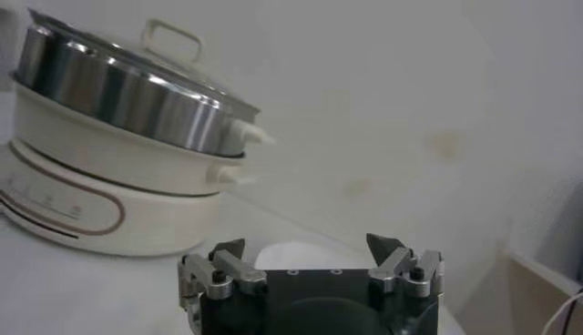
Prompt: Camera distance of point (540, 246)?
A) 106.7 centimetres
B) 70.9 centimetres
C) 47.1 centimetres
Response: B

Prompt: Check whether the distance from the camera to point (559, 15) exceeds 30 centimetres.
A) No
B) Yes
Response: B

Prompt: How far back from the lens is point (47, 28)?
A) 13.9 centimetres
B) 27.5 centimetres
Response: B

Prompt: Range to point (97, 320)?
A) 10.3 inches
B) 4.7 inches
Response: A

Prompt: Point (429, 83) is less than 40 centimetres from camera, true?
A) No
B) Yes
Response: A

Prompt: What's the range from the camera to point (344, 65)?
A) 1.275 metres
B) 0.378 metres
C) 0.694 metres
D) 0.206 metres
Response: C

